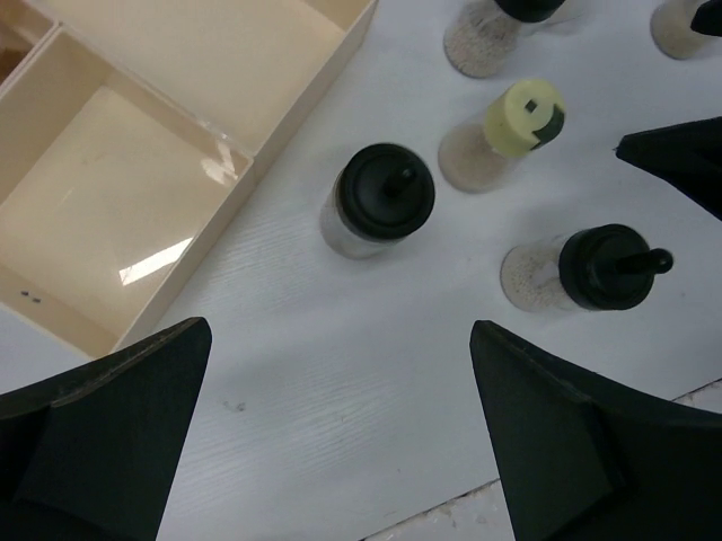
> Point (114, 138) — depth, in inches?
Estimated at 13.6 inches.
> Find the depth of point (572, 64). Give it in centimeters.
About 43.4 centimeters from the camera.
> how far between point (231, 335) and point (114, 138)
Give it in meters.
It comes to 0.182 meters.
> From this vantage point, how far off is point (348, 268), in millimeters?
Around 377 millimeters.
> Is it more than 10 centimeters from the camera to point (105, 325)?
Yes.
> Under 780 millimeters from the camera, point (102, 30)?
Yes.
